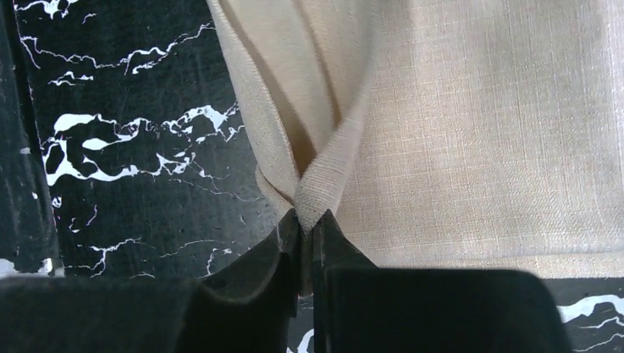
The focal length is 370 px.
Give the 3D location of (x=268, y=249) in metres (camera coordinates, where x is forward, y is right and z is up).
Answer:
(0.099, -0.011, -0.019)

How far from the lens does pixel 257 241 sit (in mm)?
200

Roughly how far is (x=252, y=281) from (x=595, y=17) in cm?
18.2

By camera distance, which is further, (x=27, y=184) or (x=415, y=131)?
(x=27, y=184)

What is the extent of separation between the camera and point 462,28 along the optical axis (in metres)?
0.165

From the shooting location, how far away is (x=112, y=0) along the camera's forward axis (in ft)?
0.657

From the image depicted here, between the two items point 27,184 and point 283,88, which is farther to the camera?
point 27,184

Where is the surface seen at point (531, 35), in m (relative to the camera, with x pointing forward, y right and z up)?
(0.160, 0.099, 0.064)

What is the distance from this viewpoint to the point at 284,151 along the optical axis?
0.181 meters

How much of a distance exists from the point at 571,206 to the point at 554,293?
4.6 cm

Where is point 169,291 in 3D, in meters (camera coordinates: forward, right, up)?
(0.033, -0.013, -0.010)

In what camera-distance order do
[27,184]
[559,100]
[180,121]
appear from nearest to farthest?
[559,100] < [180,121] < [27,184]

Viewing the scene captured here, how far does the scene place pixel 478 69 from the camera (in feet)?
0.547

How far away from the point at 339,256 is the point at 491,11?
0.140m

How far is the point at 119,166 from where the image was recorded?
209 mm

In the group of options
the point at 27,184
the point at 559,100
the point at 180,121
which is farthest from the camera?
the point at 27,184

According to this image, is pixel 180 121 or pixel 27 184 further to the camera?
pixel 27 184

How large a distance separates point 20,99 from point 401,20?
21.8 cm

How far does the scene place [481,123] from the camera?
169mm

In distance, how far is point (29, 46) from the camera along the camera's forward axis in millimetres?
212

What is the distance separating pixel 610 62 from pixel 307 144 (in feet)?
0.463

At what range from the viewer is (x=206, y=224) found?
0.204 metres

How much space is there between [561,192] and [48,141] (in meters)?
0.274
